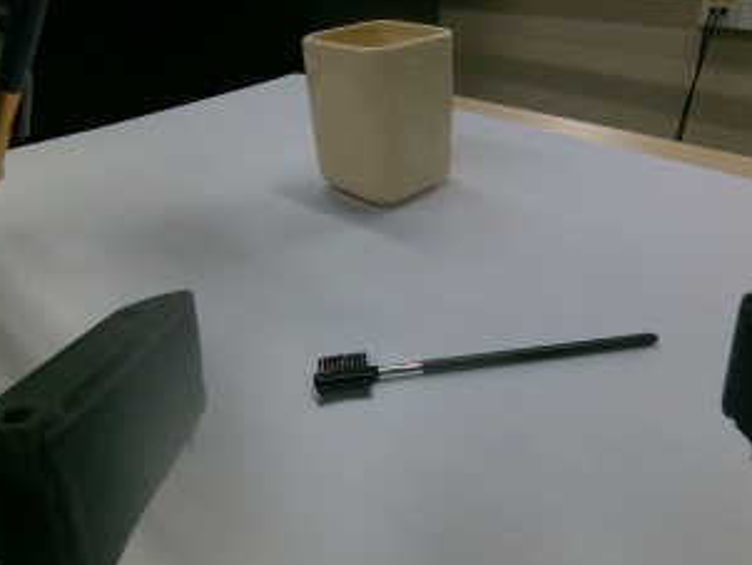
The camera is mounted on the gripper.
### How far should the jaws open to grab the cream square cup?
roughly 98 mm

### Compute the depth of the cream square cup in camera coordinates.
It's about 329 mm away.

